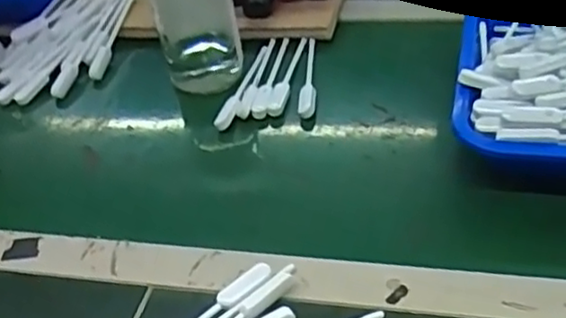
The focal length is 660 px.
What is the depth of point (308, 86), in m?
0.640
